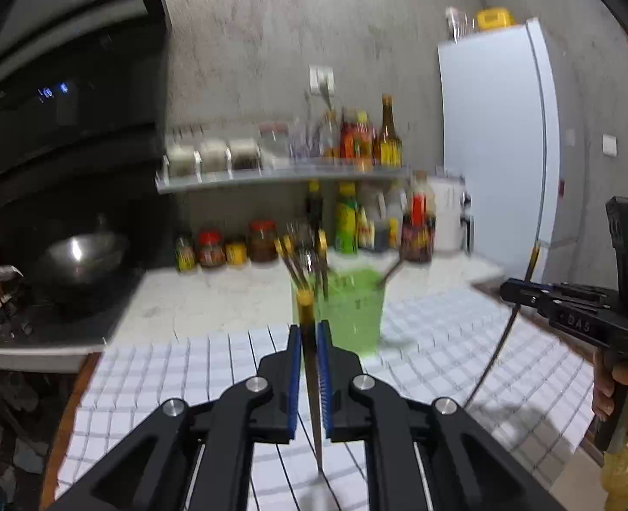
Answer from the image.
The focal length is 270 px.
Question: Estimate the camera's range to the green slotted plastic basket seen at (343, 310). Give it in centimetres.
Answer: Somewhere near 37.1 centimetres.

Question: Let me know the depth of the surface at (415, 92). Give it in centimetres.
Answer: About 88.9 centimetres from the camera.

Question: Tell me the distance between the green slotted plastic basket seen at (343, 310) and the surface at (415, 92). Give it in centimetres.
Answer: roughly 98.9 centimetres

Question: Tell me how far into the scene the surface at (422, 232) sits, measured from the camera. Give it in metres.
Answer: It's about 0.772 metres away.

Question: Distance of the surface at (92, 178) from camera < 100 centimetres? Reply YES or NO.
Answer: YES.

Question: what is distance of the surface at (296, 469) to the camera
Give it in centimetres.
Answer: Depth: 22.3 centimetres.

